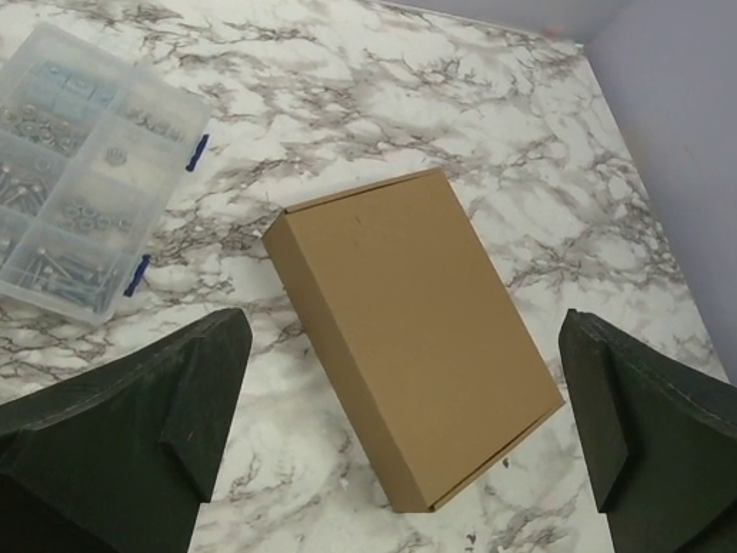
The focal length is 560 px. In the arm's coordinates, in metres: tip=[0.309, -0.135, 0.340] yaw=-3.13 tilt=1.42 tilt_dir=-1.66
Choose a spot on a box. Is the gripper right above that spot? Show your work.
Box: pixel (442, 380)
Spot straight below the gripper: (171, 473)
Error right in the picture ≈ 0.184 m
Error up in the picture ≈ 0.080 m
Picture right, in the arm's axes = (cos(yaw), sin(yaw)) = (cos(-3.13), sin(-3.13)) = (-1.000, -0.012)
Picture up, in the arm's axes = (-sin(yaw), cos(yaw)) = (0.012, -1.000)
Move = error right × picture right + error up × picture up = 0.184 × (-1.000, -0.012) + 0.080 × (0.012, -1.000) = (-0.183, -0.082) m
New position = tip + move = (0.309, -0.135) + (-0.183, -0.082) = (0.126, -0.217) m
Length of the move = √((-0.183)² + (-0.082)²) = 0.201 m
Lined up (within 0.02 m)? 0.201 ≥ 0.02, so no
